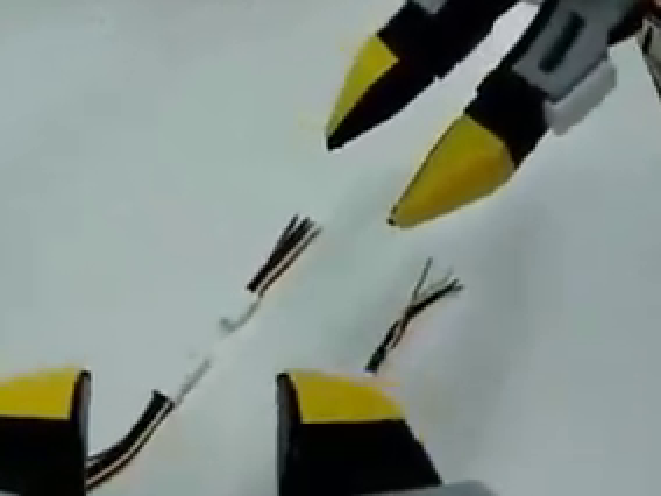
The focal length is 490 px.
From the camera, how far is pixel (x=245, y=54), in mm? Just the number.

407

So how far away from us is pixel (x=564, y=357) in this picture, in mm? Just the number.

232

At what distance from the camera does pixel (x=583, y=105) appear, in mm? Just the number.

157

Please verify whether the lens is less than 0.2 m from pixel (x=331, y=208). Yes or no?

no

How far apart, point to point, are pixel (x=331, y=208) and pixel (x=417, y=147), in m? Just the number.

0.094

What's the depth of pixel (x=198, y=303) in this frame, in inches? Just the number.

8.9

